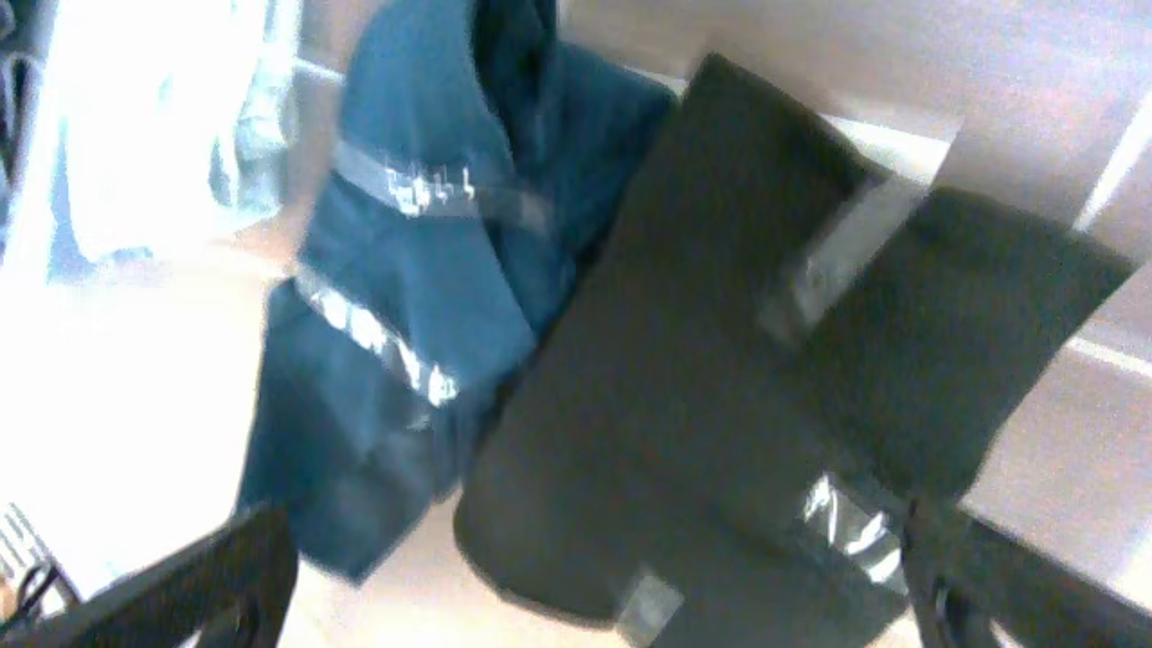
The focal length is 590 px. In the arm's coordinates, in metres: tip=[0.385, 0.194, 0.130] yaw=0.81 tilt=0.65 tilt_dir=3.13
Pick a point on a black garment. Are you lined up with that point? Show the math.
Black garment: pixel (677, 425)
Spot straight below the gripper: (703, 451)
Gap right in the image ≈ -0.007 m
Gap up in the image ≈ 0.007 m
Image right, in the arm's axes = (cos(yaw), sin(yaw)) = (cos(0.81), sin(0.81)) = (0.689, 0.724)
Image up, in the arm's axes = (-sin(yaw), cos(yaw)) = (-0.724, 0.689)
Move = gap right × image right + gap up × image up = -0.007 × (0.689, 0.724) + 0.007 × (-0.724, 0.689) = (-0.010, 0.000) m
Target = tip + move = (0.385, 0.194) + (-0.010, 0.000) = (0.375, 0.194) m
Length of the move = √((-0.010)² + 0.000²) = 0.010 m
Lined up (within 0.02 m)? 0.010 < 0.02, so yes
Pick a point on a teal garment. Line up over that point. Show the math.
Teal garment: pixel (477, 98)
Spot straight below the gripper: (703, 451)
Gap right in the image ≈ -0.060 m
Gap up in the image ≈ 0.104 m
Image right, in the arm's axes = (cos(yaw), sin(yaw)) = (cos(0.81), sin(0.81)) = (0.689, 0.724)
Image up, in the arm's axes = (-sin(yaw), cos(yaw)) = (-0.724, 0.689)
Move = gap right × image right + gap up × image up = -0.060 × (0.689, 0.724) + 0.104 × (-0.724, 0.689) = (-0.117, 0.028) m
Target = tip + move = (0.385, 0.194) + (-0.117, 0.028) = (0.268, 0.222) m
Length of the move = √((-0.117)² + 0.028²) = 0.120 m
Lined up before moving (within 0.02 m)? 0.120 ≥ 0.02, so no
